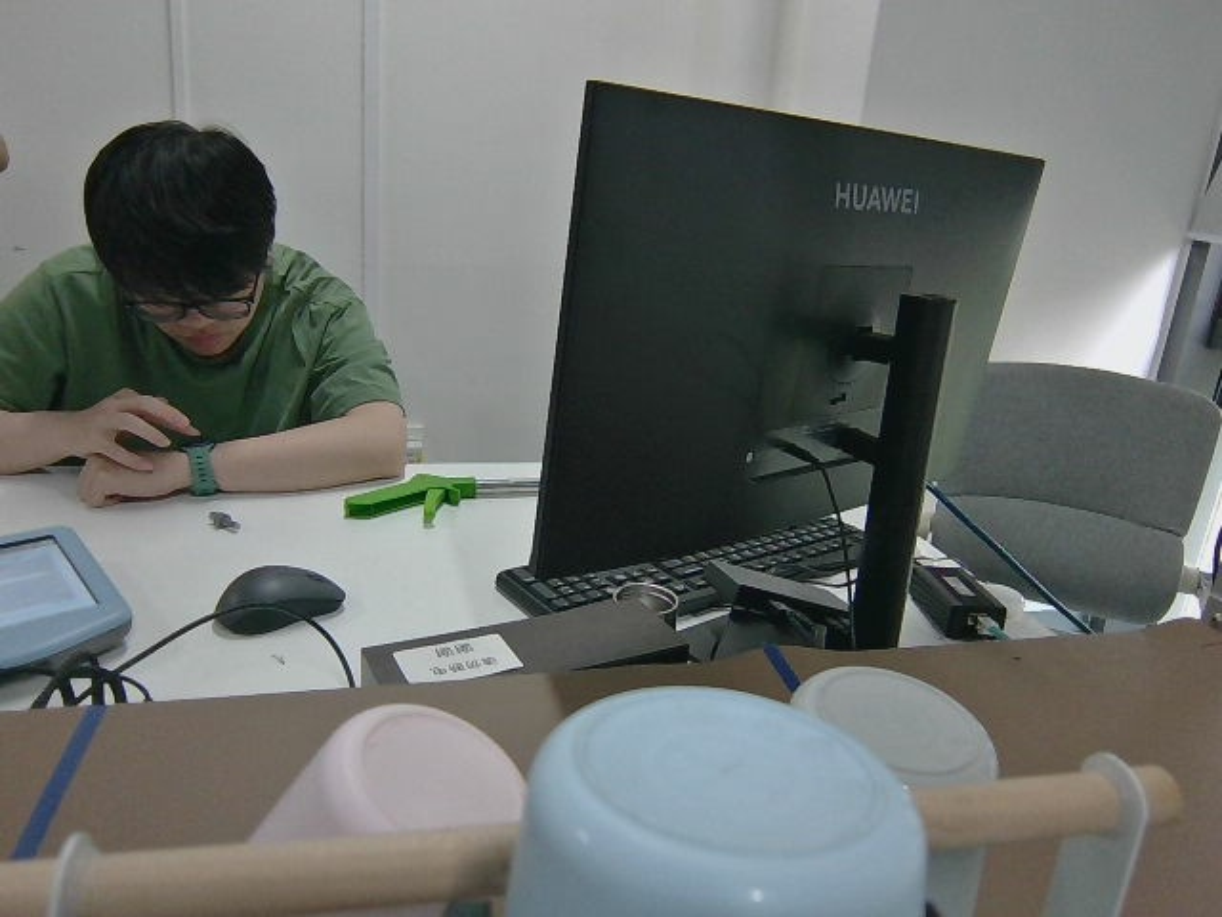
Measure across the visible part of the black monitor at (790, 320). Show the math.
Actual span ≈ 31.0 cm
Endpoints: (764, 530), (815, 121)
Span in the image = √((815 - 764)² + (530 - 121)²) = 412 px
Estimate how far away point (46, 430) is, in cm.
100.4
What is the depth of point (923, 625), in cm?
86.9
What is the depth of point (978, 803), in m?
0.197
